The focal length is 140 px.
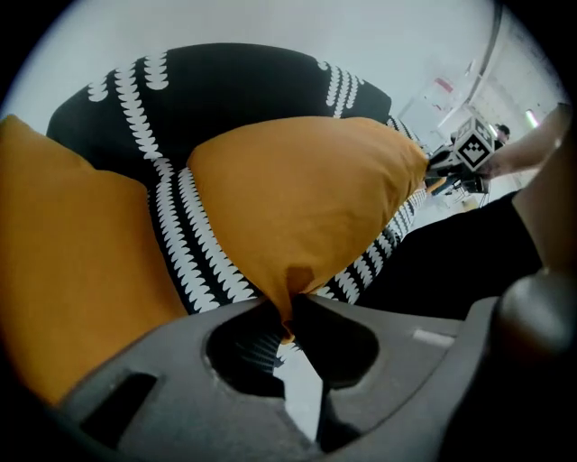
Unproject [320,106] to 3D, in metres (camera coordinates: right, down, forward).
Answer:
(0.117, -0.444, 0.391)

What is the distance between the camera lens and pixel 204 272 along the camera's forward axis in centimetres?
23.1

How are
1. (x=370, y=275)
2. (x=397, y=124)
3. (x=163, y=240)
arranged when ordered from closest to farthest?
(x=163, y=240)
(x=370, y=275)
(x=397, y=124)

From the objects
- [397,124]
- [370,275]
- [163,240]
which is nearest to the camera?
[163,240]

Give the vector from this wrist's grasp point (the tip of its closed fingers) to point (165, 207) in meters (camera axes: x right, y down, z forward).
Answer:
(-0.305, -0.106, 0.152)

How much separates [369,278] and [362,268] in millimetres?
39

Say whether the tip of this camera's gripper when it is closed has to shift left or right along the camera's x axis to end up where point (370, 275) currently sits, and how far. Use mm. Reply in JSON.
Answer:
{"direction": "right", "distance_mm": 217}

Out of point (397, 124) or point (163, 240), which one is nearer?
point (163, 240)

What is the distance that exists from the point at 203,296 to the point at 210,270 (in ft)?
0.170

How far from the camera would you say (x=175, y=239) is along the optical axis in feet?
0.786

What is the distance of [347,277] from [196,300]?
0.328m

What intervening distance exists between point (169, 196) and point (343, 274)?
0.473 m

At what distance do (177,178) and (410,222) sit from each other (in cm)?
87.7

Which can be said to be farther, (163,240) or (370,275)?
(370,275)

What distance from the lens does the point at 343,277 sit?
301 millimetres

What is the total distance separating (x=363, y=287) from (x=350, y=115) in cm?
70.5

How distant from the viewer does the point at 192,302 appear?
20.6cm

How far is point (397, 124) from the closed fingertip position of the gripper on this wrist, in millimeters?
1200

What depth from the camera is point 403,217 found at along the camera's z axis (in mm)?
465

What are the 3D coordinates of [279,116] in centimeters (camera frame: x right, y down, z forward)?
(-2.8, -34.1, 34.6)

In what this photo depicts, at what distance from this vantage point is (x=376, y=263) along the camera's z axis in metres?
0.350

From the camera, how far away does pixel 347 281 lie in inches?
11.83

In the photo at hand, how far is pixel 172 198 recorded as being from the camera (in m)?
0.276

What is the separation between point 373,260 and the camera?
0.348m

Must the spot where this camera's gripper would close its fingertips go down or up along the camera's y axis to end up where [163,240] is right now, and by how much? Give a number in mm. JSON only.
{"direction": "up", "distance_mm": 28}

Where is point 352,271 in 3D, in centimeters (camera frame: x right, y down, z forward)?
(15.8, 10.6, 31.3)

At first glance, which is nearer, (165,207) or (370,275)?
(165,207)
